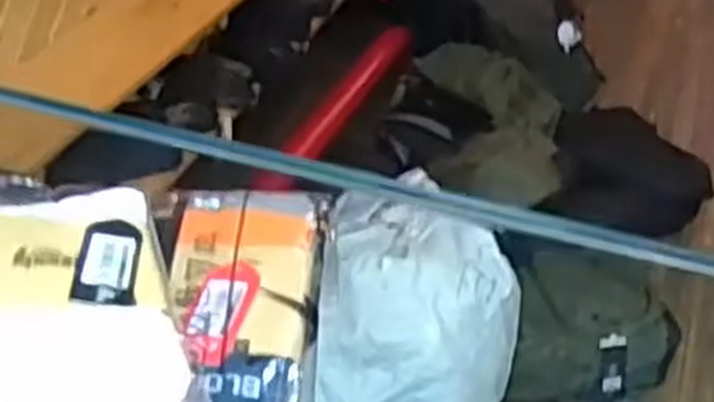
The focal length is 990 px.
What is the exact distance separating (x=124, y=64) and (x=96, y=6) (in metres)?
0.118

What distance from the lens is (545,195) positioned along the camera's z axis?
6.486ft

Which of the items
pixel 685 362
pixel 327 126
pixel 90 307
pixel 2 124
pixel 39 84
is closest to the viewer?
pixel 90 307

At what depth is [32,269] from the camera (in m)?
0.472

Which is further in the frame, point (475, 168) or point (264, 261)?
point (475, 168)

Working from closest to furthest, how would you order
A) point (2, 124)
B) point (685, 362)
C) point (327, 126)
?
1. point (2, 124)
2. point (685, 362)
3. point (327, 126)

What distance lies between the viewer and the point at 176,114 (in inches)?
81.90

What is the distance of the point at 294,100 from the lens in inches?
92.73

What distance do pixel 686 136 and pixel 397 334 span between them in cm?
145.2

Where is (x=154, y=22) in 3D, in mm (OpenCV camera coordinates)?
(-380, -339, 1938)

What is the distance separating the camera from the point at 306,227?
54.4 cm

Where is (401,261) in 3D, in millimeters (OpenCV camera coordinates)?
(78, 105, 1732)

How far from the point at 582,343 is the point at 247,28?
3.191 ft

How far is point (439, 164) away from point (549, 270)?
341 mm

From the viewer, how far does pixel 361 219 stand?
1762 millimetres

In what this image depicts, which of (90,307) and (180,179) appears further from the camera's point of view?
(180,179)

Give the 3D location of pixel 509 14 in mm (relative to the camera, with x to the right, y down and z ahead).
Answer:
(383, -471, 2468)

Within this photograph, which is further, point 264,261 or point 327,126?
point 327,126

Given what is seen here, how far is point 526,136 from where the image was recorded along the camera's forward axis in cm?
203.9

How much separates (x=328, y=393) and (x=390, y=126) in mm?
976

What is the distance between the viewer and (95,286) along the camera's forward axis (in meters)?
0.472

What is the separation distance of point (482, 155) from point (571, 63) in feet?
2.433

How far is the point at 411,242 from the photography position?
175.0 centimetres
